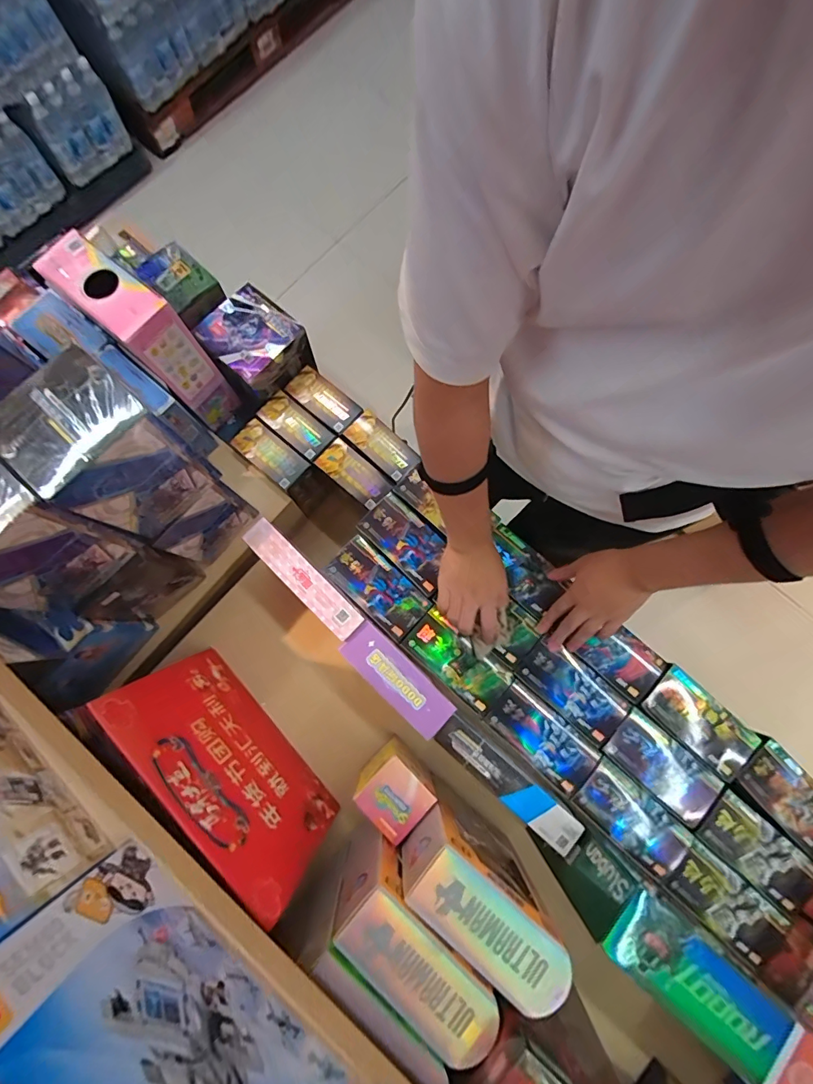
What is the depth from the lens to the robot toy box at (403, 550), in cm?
65.7
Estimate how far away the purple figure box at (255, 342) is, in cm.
68.7
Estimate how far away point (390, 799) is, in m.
0.536
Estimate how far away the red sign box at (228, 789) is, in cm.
54.3
